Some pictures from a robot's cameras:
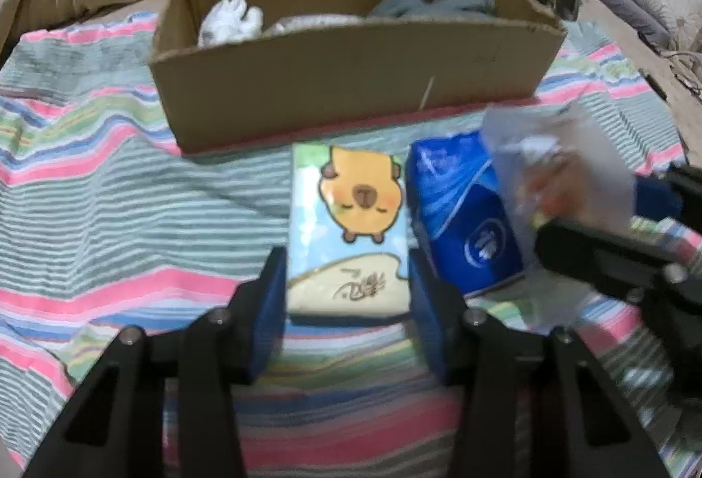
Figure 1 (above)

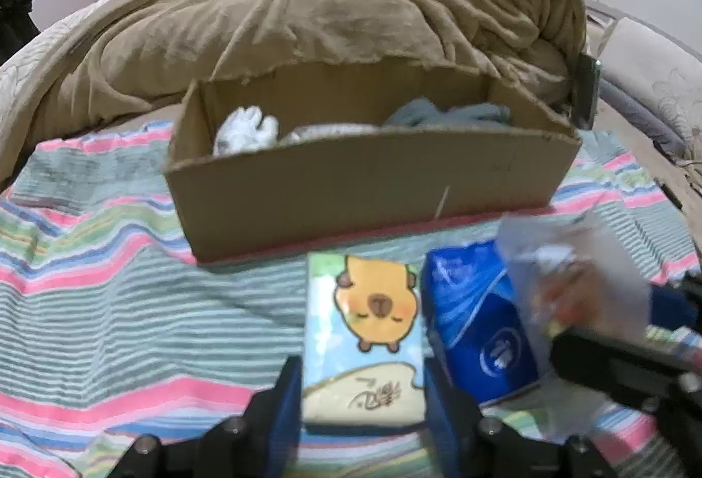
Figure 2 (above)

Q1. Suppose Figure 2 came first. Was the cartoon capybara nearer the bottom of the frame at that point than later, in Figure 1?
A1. yes

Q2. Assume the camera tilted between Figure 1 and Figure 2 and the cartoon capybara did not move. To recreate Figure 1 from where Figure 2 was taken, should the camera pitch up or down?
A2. down

